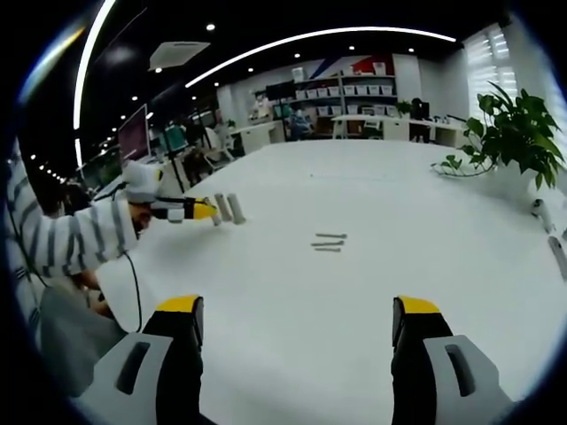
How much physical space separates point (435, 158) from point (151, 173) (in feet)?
3.016

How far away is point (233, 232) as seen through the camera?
1.203 ft

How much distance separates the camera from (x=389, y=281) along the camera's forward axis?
0.700 feet

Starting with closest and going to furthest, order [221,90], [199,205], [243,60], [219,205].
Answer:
1. [199,205]
2. [219,205]
3. [243,60]
4. [221,90]

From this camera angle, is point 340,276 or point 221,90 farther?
point 221,90

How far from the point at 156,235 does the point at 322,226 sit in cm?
42.7

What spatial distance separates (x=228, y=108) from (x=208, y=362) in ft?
20.988

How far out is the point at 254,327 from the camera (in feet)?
0.627

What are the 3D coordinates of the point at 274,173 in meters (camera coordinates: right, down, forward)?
(-0.062, -0.146, 0.630)

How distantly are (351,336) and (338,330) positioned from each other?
0.051 feet

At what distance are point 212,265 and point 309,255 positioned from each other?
0.541 ft

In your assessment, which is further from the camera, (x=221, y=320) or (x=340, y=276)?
(x=340, y=276)

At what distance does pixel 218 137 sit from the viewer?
2.182m

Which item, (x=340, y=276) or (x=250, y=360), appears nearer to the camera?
(x=250, y=360)

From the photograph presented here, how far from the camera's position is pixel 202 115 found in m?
4.911

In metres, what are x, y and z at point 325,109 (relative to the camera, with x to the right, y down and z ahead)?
(0.911, -2.947, 4.511)

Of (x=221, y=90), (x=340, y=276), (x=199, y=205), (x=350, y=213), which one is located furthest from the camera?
(x=221, y=90)

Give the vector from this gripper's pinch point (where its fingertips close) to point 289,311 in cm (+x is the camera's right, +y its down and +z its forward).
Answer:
(-0.8, 5.1, 8.0)

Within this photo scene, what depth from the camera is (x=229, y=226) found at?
38.9cm

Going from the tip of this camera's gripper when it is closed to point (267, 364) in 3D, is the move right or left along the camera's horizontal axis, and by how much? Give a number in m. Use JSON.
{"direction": "left", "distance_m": 0.030}

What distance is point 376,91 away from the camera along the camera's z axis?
12.091 ft

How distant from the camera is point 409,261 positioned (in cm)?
23.0

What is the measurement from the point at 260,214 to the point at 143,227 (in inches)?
10.03

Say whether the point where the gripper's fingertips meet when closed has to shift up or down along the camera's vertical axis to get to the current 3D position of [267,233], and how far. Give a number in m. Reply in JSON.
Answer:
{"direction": "up", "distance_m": 0.031}

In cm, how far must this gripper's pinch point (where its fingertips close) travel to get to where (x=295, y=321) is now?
8.8

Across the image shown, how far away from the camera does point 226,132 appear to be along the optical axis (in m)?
2.579

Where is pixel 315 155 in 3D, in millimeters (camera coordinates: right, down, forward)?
(99, -258, 758)
